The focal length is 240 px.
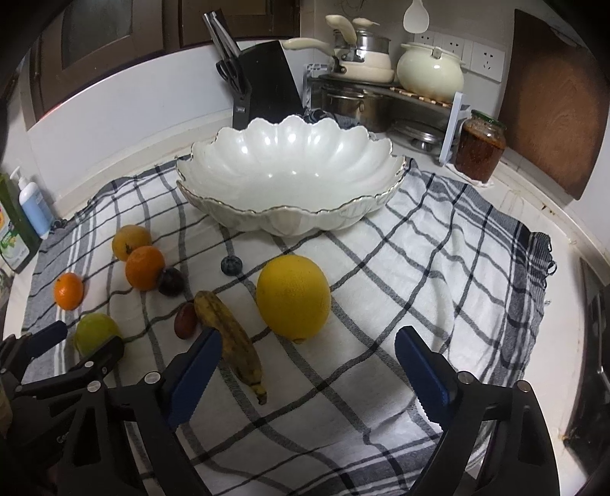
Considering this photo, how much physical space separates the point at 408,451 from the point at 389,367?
0.246 feet

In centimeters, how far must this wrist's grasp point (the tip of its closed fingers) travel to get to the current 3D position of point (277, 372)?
5.9

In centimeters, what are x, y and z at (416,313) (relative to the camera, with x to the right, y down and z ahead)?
(9.7, 4.5, 19.2)

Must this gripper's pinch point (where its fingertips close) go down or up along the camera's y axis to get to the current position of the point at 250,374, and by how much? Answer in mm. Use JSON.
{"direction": "down", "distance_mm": 36}

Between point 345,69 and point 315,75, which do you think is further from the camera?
point 315,75

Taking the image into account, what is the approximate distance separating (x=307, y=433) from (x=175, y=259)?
21.4cm

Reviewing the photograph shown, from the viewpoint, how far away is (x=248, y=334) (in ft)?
0.587

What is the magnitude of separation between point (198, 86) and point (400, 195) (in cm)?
50.2

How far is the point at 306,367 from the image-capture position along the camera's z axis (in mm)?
162

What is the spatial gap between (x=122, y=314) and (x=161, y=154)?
0.422 metres

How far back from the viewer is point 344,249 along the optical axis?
0.794 feet

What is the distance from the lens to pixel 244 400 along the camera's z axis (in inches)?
5.66

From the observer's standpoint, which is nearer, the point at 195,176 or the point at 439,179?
the point at 195,176

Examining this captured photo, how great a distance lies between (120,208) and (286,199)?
0.300 meters

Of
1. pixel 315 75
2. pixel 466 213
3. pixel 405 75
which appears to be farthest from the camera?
pixel 315 75

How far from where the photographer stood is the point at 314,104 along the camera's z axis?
21.24 inches

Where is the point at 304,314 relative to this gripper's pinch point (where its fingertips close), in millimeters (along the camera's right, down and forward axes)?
(-4, -3, 21)

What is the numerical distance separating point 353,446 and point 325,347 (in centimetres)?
8.1

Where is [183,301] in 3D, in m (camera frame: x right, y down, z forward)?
(-0.117, 0.036, 0.196)

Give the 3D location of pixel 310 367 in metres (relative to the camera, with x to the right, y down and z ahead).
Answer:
(0.002, 0.078, 0.162)

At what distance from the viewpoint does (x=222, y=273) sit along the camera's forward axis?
0.718ft

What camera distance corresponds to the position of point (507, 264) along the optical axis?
0.755 feet

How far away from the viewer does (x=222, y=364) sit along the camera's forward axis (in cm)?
16.1

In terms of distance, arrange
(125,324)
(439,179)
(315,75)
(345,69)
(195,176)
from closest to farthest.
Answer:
(125,324), (195,176), (439,179), (345,69), (315,75)

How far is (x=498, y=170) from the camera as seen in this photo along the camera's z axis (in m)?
0.412

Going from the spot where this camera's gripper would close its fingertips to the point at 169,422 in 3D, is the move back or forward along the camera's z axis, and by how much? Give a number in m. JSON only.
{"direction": "back", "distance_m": 0.078}

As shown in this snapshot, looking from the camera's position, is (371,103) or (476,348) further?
(371,103)
